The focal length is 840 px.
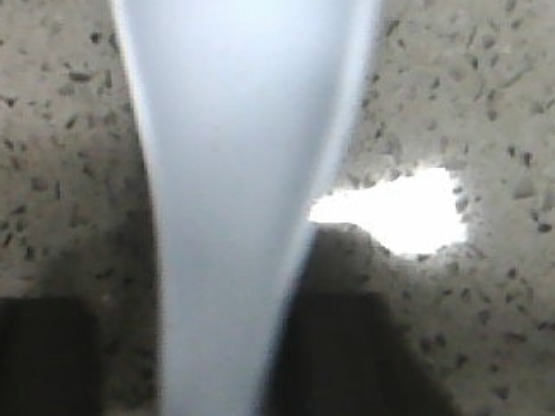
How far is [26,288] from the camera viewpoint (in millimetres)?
134

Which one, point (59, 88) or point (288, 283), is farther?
point (59, 88)

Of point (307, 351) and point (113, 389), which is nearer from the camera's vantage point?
point (307, 351)

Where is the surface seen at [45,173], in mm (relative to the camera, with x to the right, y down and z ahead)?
(-37, -5, 132)

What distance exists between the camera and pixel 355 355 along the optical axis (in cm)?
9.2

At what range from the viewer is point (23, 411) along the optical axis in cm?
8.4

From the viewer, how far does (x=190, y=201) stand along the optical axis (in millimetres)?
106

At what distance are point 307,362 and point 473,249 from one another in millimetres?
58

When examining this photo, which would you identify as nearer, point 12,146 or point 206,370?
point 206,370

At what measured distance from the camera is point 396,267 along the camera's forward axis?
0.460 feet

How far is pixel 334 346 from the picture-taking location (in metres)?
0.09

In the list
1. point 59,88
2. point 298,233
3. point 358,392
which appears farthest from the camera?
point 59,88

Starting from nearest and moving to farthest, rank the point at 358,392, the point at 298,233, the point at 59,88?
the point at 358,392 < the point at 298,233 < the point at 59,88

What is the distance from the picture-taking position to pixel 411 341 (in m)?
0.13

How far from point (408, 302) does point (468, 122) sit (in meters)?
0.03

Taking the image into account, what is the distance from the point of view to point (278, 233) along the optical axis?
106 mm

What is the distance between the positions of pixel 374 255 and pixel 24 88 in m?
0.06

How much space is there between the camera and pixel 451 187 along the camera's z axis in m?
0.14

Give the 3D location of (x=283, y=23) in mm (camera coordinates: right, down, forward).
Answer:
(1, -22, 101)

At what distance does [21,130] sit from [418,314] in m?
0.07

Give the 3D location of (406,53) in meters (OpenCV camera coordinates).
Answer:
(0.020, -0.024, 0.134)

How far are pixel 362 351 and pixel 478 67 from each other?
0.06 m

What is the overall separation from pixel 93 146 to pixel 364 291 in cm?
4.9
